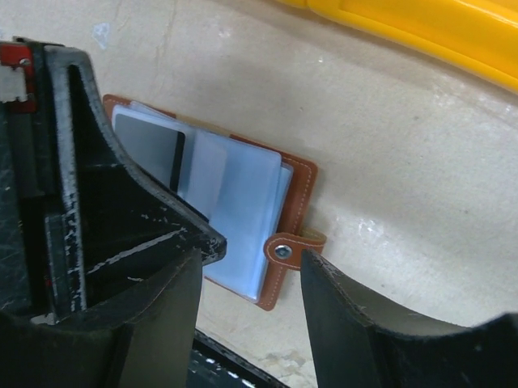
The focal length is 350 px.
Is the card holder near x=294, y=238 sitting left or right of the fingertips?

My answer: right.

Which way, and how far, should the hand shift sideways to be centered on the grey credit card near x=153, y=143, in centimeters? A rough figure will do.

Close to 6 centimeters to the left.

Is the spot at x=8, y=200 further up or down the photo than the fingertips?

In the photo, the spot at x=8, y=200 appears further up.

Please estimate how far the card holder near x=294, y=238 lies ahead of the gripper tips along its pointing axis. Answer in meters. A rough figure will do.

About 0.04 meters.

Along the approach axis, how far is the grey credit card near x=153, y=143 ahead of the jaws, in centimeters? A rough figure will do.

About 10 centimeters along the axis.

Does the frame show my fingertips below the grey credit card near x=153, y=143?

Yes.

